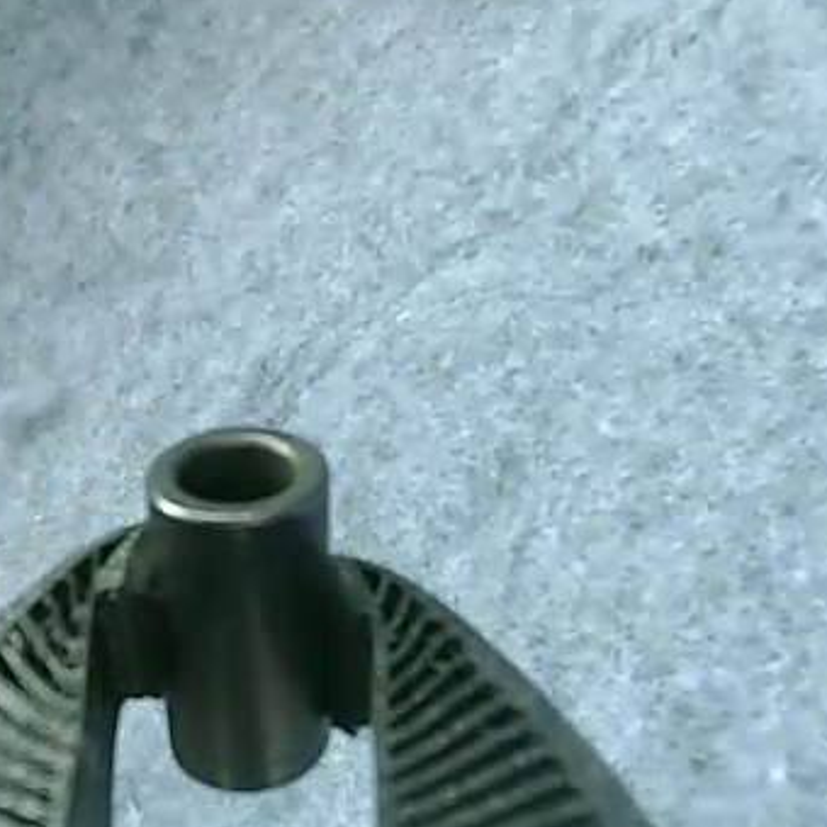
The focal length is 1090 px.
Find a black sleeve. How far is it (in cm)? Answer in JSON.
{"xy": [237, 582], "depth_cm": 10.6}
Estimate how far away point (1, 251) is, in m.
0.257
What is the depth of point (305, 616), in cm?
11.1
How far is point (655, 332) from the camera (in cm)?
19.2
